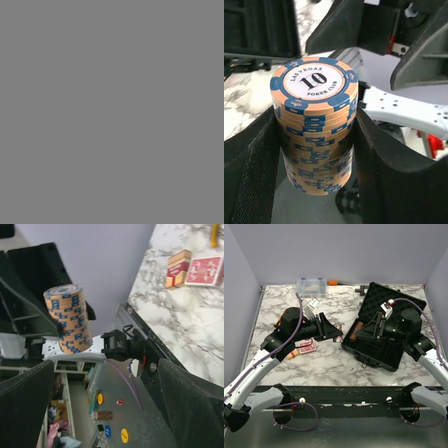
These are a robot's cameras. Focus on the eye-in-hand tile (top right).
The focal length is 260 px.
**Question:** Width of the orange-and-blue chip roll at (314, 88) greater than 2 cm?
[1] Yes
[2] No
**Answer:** [1]

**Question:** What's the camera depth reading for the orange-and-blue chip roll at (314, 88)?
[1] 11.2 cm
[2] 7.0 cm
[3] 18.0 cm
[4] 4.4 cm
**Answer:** [1]

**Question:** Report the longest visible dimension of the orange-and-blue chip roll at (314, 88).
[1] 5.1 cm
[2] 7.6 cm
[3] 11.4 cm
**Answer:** [2]

